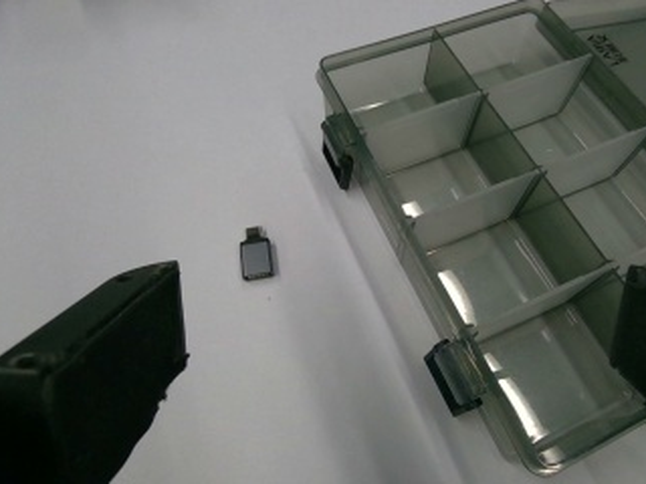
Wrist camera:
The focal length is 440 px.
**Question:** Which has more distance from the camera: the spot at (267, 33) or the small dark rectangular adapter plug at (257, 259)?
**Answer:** the spot at (267, 33)

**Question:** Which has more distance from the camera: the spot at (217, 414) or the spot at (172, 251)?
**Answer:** the spot at (172, 251)

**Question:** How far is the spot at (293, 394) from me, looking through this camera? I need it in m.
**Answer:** 0.187 m

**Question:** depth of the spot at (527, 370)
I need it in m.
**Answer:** 0.183 m

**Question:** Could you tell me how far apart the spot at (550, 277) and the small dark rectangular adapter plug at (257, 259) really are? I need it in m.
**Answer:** 0.138 m

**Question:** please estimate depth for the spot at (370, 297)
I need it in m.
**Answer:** 0.204 m

